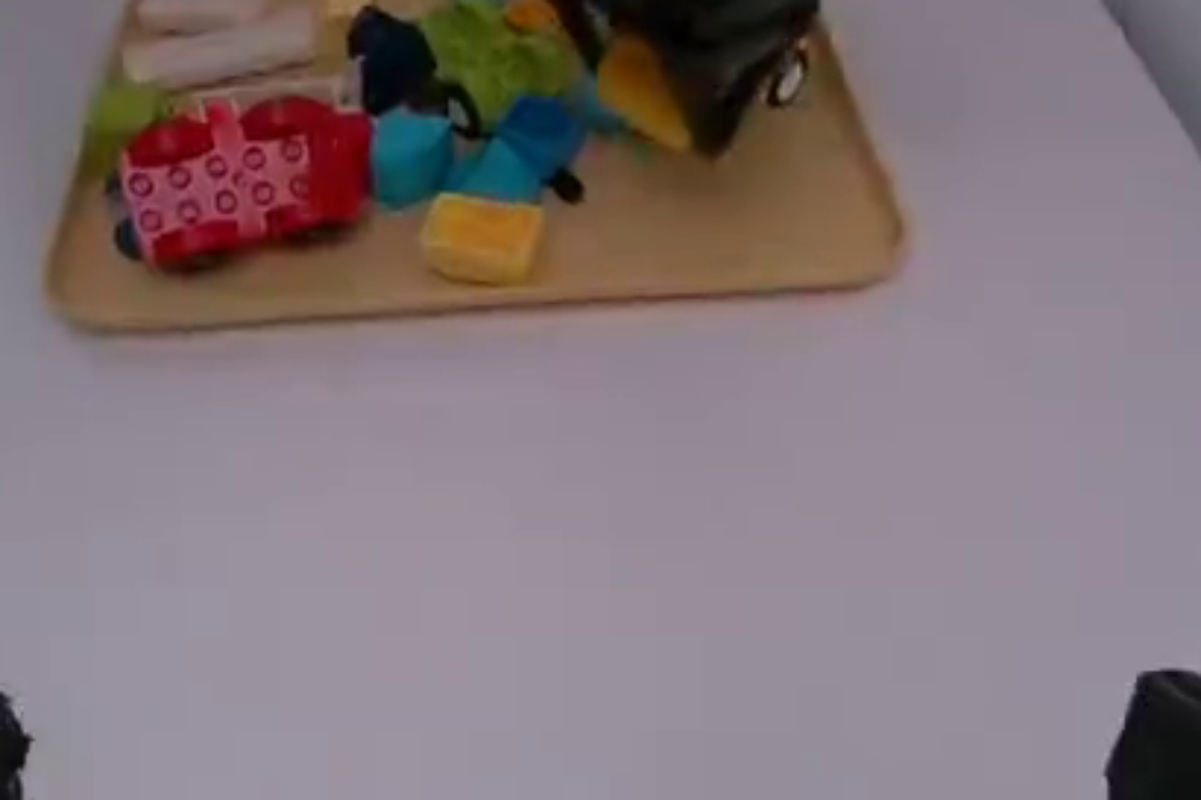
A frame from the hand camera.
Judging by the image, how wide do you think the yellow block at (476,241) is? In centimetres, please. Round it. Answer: Around 5 cm, I'd say.
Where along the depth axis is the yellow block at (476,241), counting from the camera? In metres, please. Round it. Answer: The yellow block at (476,241) sits about 0.49 m away.
